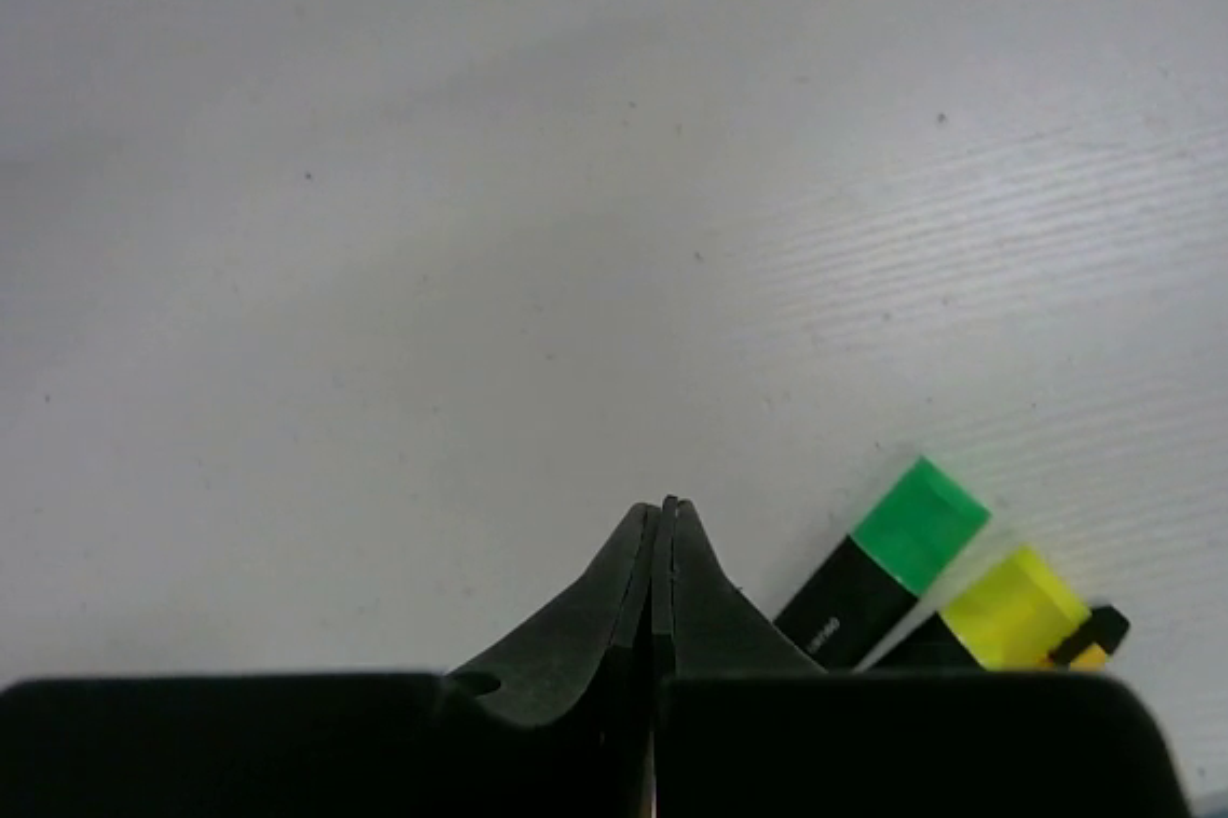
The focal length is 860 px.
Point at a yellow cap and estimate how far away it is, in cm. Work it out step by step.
Position in the image: (1019, 609)
Edge pixels: (972, 652), (1058, 577)
Size in the image = sqrt((1058 - 972)^2 + (652 - 577)^2) = 114 px
Physical size ≈ 3.1 cm
Distance from the camera = focal length * physical size / size in the image = 860 * 3.1 / 114 = 23.4 cm
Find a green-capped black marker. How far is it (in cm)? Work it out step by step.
Position in the image: (870, 581)
Edge pixels: (847, 538), (915, 598)
Size in the image = sqrt((915 - 847)^2 + (598 - 538)^2) = 91 px
Physical size ≈ 2.5 cm
Distance from the camera = focal length * physical size / size in the image = 860 * 2.5 / 91 = 23.6 cm
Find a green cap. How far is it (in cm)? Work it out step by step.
Position in the image: (922, 523)
Edge pixels: (883, 566), (957, 485)
Size in the image = sqrt((957 - 883)^2 + (566 - 485)^2) = 110 px
Physical size ≈ 3.1 cm
Distance from the camera = focal length * physical size / size in the image = 860 * 3.1 / 110 = 24.2 cm
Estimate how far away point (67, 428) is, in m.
0.335
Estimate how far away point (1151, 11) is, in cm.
25.2
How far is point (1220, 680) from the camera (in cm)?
23.4
